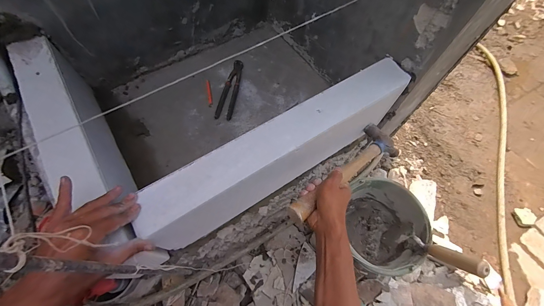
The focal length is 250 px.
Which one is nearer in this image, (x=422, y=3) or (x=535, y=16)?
(x=422, y=3)

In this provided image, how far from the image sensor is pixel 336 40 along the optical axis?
0.678m

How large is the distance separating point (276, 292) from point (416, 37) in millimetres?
728

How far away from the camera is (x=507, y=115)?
117.2 cm

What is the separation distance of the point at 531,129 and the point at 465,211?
554 mm

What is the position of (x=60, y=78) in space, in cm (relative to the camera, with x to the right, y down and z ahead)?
(-43.0, -15.2, 51.6)

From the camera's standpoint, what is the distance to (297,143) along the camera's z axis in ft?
1.502

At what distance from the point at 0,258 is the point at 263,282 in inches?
26.24

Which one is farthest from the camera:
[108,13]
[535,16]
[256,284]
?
[535,16]

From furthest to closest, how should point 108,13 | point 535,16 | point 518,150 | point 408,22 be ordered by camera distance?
point 535,16
point 518,150
point 108,13
point 408,22

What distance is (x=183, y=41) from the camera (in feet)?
2.551

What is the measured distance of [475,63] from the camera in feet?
4.235

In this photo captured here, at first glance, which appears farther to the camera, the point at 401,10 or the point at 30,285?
the point at 401,10

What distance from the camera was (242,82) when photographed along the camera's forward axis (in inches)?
31.10

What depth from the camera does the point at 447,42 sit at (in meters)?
0.445

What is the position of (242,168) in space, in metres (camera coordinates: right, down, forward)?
(-0.051, 0.026, 0.436)

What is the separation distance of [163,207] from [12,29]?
0.536m

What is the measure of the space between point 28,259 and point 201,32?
74.4cm

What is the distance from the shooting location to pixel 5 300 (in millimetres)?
298

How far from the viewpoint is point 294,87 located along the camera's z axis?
0.800 metres

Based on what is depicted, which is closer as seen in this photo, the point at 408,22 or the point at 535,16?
the point at 408,22

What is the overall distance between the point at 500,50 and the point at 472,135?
1.873 feet

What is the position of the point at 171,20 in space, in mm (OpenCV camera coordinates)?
(-279, -369, 707)
